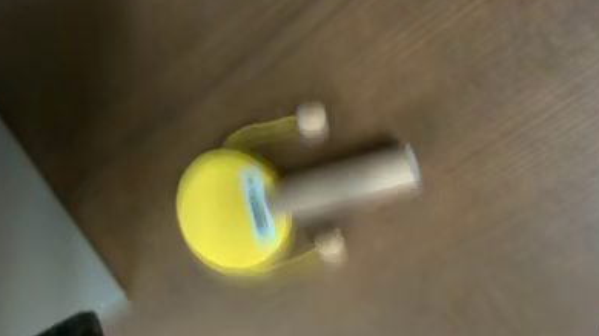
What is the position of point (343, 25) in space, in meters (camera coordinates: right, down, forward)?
(0.017, -0.055, 0.192)

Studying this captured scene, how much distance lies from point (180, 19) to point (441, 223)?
0.447ft

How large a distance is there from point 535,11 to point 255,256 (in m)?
0.143

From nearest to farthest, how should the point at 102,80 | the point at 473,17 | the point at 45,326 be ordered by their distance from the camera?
the point at 473,17 < the point at 45,326 < the point at 102,80

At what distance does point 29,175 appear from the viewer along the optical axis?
24.0 cm

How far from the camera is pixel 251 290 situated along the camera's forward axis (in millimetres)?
223

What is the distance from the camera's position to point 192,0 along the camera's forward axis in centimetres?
20.9

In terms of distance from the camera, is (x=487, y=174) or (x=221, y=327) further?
(x=221, y=327)

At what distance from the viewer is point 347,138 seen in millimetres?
199

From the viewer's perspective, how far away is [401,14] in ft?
0.604

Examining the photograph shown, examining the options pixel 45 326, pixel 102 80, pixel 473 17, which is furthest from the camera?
pixel 102 80

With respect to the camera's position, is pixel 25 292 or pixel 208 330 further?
pixel 208 330

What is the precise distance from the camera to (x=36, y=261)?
0.701 ft

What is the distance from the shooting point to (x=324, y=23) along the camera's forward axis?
19.4 cm

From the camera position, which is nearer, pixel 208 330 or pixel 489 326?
pixel 489 326

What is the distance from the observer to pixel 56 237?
0.230m

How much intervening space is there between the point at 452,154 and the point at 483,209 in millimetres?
25

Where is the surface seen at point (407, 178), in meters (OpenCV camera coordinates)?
(0.042, 0.004, 0.188)

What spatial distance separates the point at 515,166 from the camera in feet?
0.593

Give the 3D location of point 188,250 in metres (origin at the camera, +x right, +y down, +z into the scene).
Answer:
(-0.049, 0.037, 0.230)

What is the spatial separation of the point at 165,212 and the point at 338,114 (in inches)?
3.61

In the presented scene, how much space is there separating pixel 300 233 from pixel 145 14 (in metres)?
0.114
